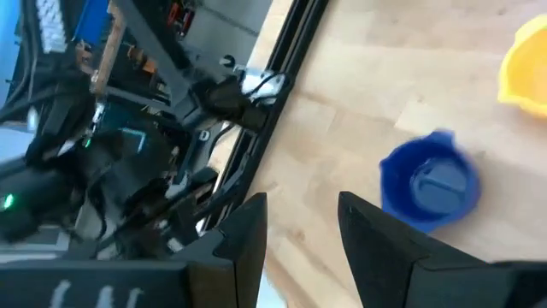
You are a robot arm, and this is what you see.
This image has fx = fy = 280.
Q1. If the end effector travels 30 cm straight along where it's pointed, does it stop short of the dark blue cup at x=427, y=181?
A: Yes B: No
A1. B: No

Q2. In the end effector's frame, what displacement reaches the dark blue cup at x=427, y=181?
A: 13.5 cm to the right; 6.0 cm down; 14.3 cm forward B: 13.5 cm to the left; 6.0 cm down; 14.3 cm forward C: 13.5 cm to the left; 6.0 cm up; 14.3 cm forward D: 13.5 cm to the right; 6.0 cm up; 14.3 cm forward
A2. A: 13.5 cm to the right; 6.0 cm down; 14.3 cm forward

